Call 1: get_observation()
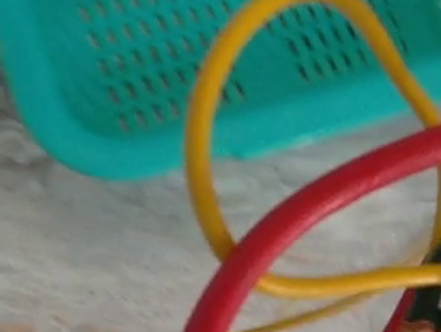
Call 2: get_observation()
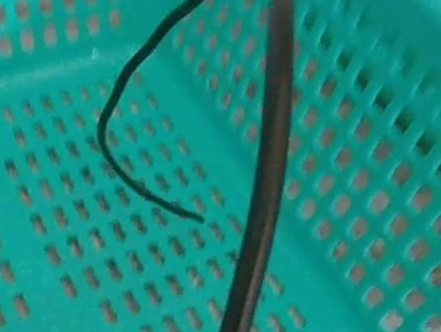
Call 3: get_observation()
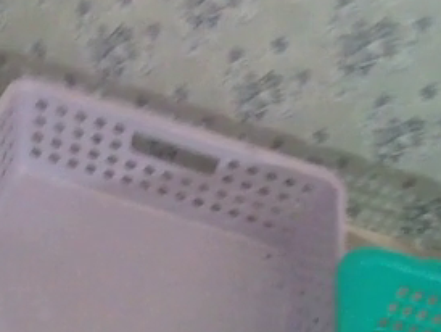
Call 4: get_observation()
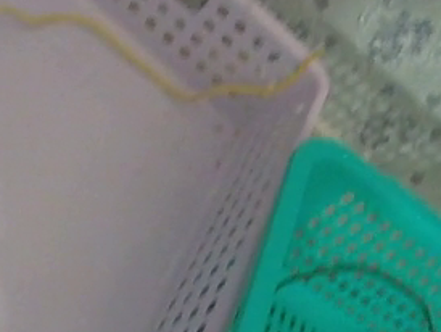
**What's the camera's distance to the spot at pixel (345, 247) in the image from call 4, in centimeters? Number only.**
40.3

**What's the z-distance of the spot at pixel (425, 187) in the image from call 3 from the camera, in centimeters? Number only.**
53.9

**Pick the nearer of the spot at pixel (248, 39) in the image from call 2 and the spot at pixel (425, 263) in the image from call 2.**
spot at pixel (425, 263) in the image from call 2

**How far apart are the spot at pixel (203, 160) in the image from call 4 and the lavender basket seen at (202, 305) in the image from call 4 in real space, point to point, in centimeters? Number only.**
14.0

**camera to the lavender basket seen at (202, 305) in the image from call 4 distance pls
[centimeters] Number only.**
32.1

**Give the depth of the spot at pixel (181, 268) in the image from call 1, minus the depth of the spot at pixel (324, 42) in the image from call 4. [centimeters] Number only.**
-18.8

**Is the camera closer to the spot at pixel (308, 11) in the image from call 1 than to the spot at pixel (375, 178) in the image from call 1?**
no

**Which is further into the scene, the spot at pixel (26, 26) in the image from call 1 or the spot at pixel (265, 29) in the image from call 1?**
spot at pixel (265, 29) in the image from call 1

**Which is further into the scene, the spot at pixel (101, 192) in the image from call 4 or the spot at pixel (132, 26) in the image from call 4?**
spot at pixel (132, 26) in the image from call 4

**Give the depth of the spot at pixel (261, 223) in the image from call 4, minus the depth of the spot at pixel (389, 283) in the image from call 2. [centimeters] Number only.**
11.3

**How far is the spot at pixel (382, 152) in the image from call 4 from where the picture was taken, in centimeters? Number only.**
54.5

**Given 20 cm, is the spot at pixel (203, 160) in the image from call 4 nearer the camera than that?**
no

